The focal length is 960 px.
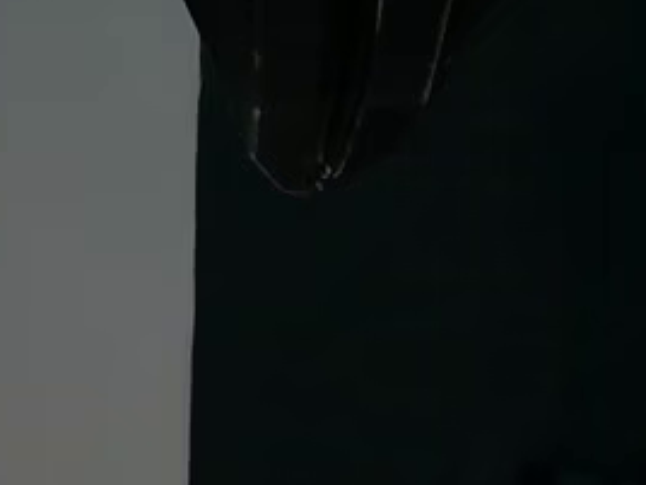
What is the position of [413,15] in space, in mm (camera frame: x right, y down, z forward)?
(7, -17, 75)

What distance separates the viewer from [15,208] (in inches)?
27.08

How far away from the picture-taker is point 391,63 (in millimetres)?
80

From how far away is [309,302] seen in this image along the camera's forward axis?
2.083 feet

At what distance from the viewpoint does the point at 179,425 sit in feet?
1.970

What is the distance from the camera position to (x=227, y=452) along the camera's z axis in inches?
23.25

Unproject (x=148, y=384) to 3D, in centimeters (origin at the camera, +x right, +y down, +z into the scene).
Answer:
(-11.4, 9.3, 61.5)

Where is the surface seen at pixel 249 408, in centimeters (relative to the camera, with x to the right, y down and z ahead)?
(-4.7, 10.6, 60.3)

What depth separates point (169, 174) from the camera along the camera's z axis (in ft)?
2.269

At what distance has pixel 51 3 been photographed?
2.548 feet

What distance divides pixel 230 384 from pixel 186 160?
0.177m

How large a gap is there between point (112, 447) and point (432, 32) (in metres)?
0.558

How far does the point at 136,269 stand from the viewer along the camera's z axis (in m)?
0.656

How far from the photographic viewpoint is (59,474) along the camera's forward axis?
23.23 inches
